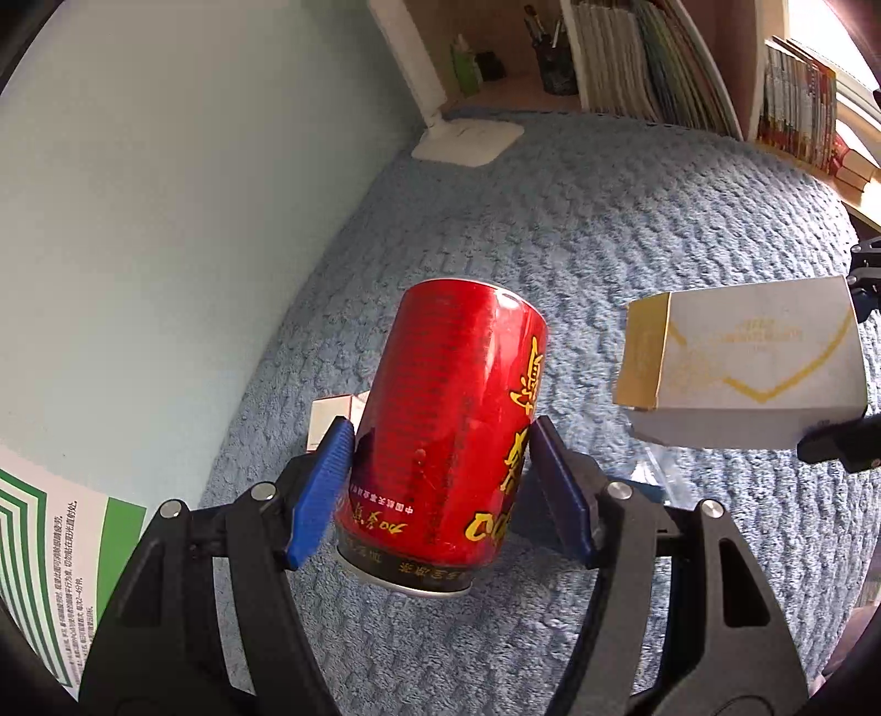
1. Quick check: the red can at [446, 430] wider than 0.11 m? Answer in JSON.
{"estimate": false}
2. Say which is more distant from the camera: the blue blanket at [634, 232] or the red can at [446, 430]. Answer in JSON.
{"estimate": "blue blanket"}
